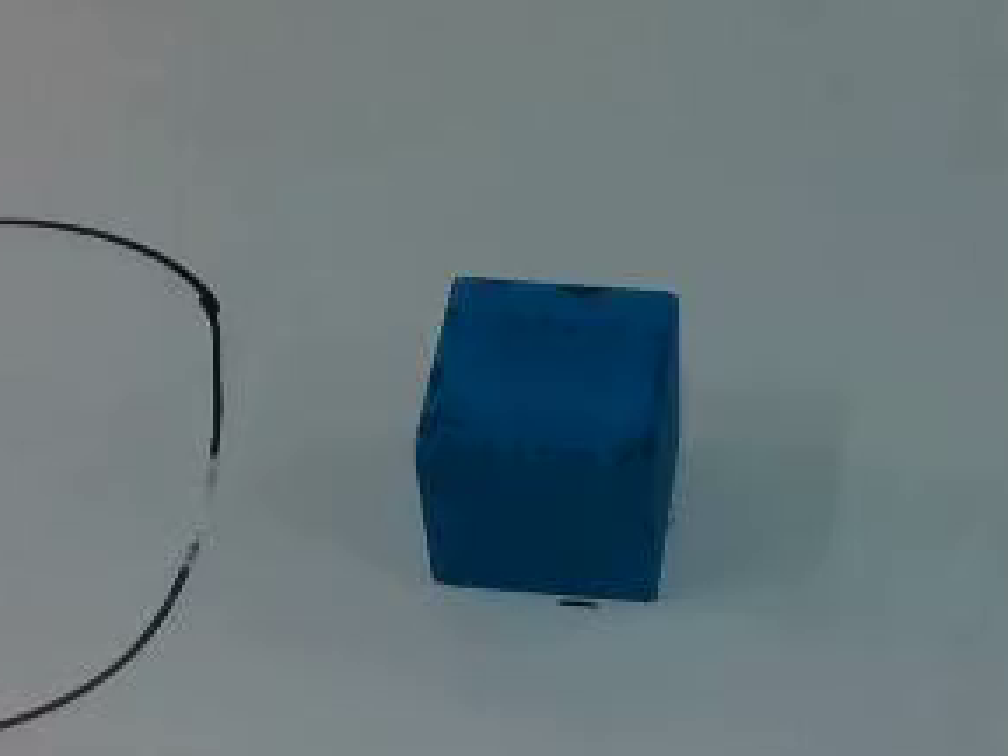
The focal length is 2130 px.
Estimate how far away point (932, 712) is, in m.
0.45
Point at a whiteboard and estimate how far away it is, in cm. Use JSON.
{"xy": [50, 176], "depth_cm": 55.6}
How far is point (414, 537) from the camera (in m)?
0.48
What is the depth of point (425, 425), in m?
0.43
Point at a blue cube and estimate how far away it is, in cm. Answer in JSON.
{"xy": [551, 411], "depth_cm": 43.2}
